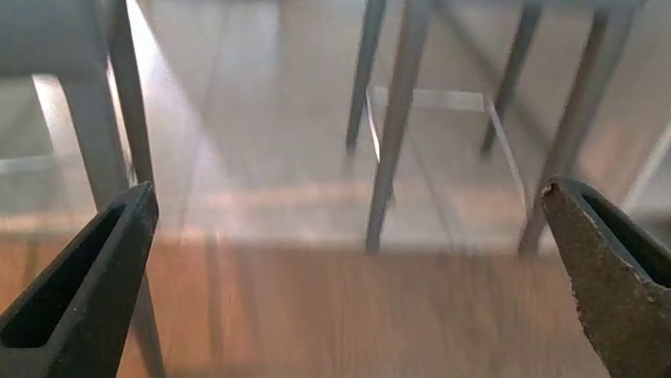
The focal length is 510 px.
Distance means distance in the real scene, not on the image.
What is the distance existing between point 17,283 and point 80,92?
605 millimetres

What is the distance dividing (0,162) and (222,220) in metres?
0.567

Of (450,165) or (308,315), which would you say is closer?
(308,315)

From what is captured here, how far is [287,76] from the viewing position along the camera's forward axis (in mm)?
1697

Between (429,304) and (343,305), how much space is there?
0.168 metres

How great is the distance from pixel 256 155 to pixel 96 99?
82.1 cm

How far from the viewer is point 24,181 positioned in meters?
1.123

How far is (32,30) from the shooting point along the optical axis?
0.430 m

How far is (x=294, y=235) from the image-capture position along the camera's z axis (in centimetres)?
108.4

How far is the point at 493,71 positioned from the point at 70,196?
57.05 inches

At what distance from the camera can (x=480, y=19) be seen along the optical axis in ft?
6.316

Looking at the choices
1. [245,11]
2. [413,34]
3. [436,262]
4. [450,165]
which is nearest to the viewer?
[413,34]

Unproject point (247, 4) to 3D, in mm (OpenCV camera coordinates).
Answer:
(-380, -796, 2209)

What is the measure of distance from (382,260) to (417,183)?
11.91 inches

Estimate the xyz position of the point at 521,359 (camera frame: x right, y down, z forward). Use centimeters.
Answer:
(33.0, 30.3, 89.3)

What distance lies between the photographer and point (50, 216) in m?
1.044

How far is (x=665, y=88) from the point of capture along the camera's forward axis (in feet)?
3.274

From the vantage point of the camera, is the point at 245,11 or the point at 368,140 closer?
the point at 368,140

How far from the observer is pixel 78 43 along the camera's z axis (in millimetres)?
448

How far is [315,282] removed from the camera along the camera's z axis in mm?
983

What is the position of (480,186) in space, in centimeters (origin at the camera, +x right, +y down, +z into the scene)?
(37.0, -0.4, 130.3)

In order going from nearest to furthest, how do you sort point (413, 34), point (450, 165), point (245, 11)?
point (413, 34) < point (450, 165) < point (245, 11)

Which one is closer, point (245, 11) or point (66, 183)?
point (66, 183)
